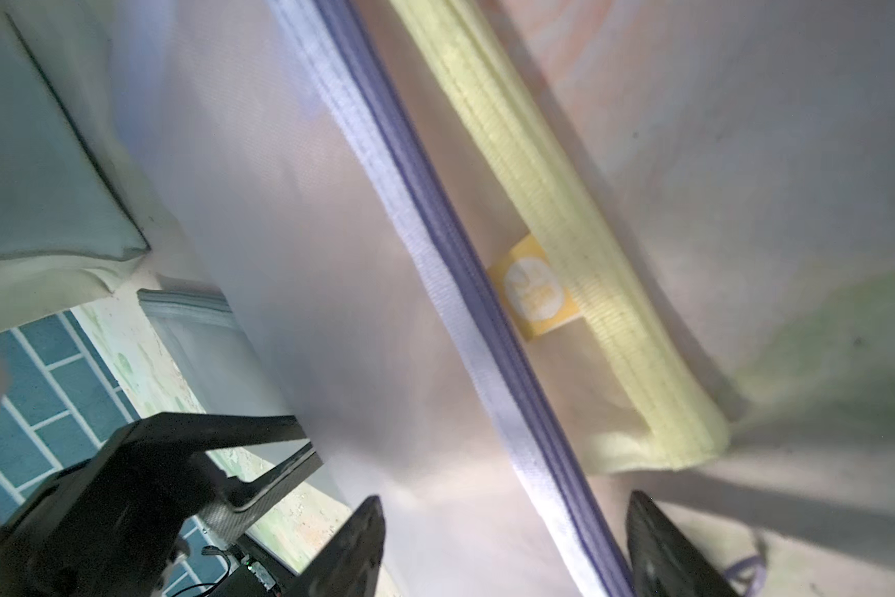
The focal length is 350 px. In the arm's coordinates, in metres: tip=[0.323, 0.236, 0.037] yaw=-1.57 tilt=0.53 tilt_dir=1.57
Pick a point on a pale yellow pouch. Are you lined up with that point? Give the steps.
Pale yellow pouch: at (559, 203)
Spot straight below the gripper: (532, 449)
Gap right in the picture ≈ 0.006 m
Gap up in the picture ≈ 0.074 m
Picture right, in the arm's axes = (cos(yaw), sin(yaw)) = (cos(-1.57), sin(-1.57)) = (0.001, -1.000)
Picture up, in the arm's axes = (-sin(yaw), cos(yaw)) = (1.000, 0.001)
Move = gap right × picture right + gap up × picture up = 0.006 × (0.001, -1.000) + 0.074 × (1.000, 0.001) = (0.074, -0.006) m
Target = tip + move = (0.323, 0.236) + (0.074, -0.006) = (0.397, 0.230) m
Distance to move = √(0.074² + (-0.006)²) = 0.074 m
Lined up (within 0.02 m)? 0.074 ≥ 0.02, so no
